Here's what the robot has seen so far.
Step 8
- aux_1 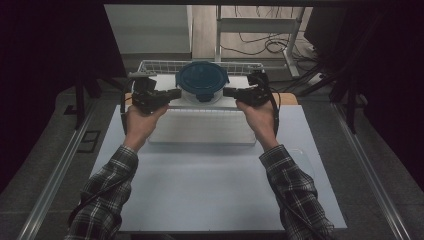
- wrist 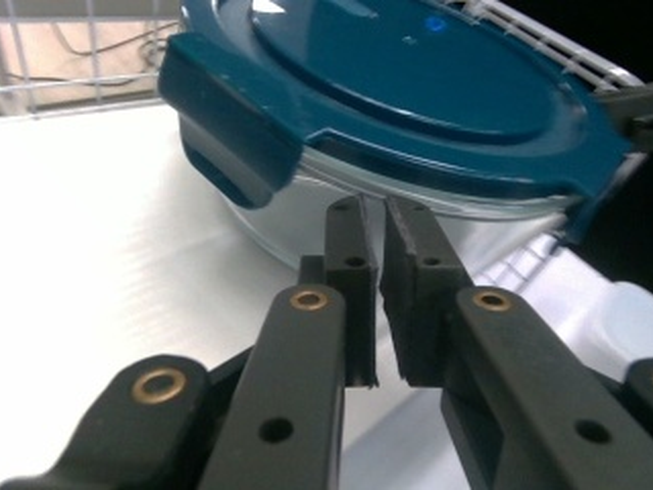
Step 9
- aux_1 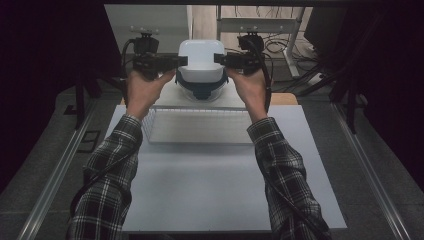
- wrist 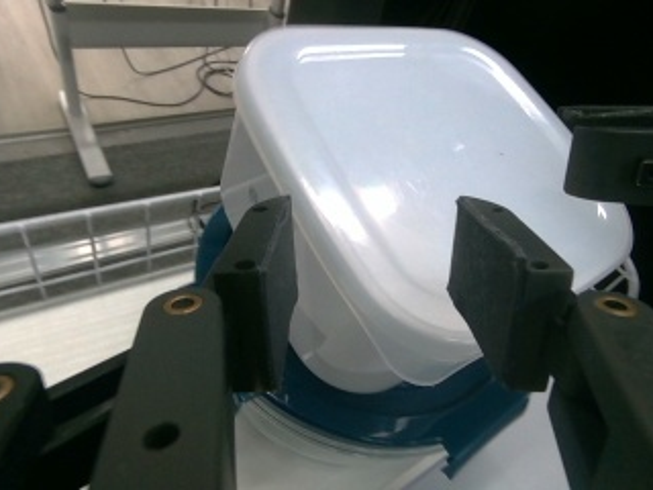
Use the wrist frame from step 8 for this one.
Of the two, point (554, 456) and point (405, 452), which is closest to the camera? Going with point (554, 456).
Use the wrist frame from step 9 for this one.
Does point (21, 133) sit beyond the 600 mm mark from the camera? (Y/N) Y
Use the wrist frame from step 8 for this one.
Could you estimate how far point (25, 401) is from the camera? Roughly 281 mm.
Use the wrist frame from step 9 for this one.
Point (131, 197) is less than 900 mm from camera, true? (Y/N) N
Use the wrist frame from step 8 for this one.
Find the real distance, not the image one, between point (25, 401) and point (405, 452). 257 mm
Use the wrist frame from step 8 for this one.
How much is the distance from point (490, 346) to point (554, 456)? I get 20 mm.
